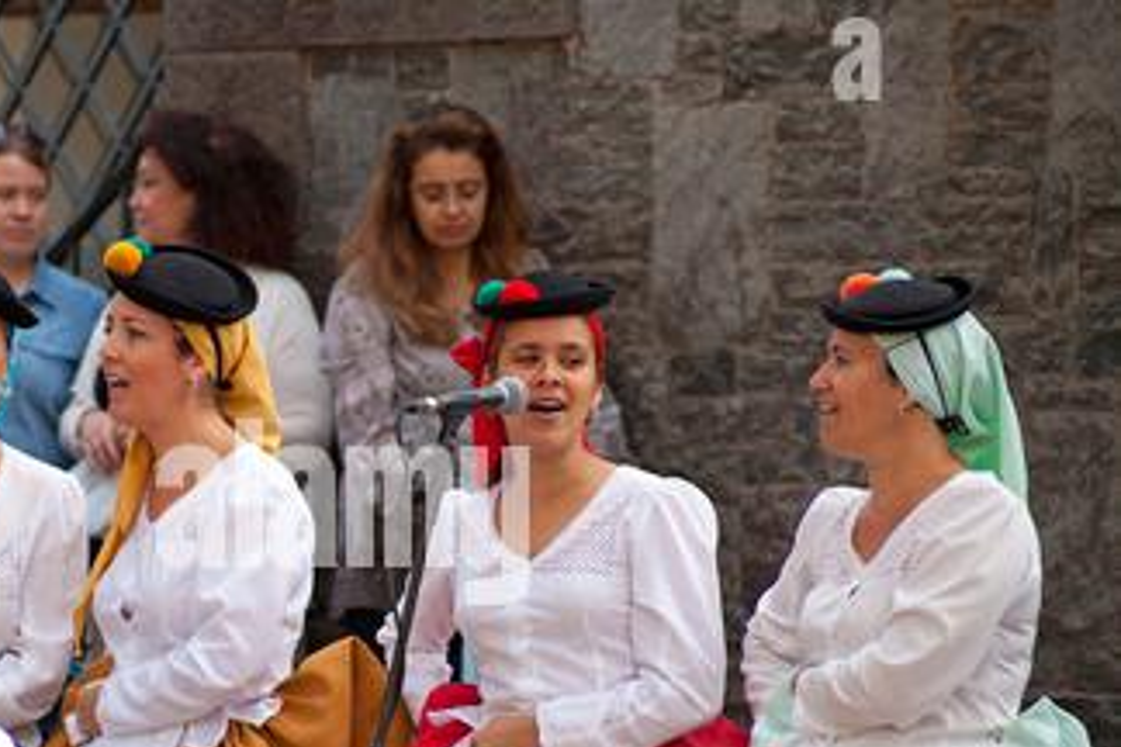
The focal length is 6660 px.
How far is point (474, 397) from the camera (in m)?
11.342
